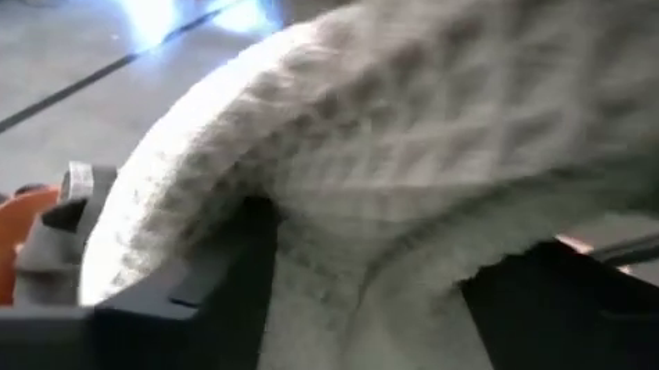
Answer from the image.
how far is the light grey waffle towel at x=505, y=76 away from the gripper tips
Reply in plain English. The light grey waffle towel at x=505, y=76 is located 5.3 cm from the end effector's fingertips.
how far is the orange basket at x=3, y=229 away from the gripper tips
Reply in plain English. The orange basket at x=3, y=229 is located 41.4 cm from the end effector's fingertips.
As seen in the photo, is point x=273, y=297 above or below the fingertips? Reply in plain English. Point x=273, y=297 appears below the fingertips in the photo.
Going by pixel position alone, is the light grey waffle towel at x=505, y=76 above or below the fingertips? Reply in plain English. In the image, the light grey waffle towel at x=505, y=76 is above the fingertips.
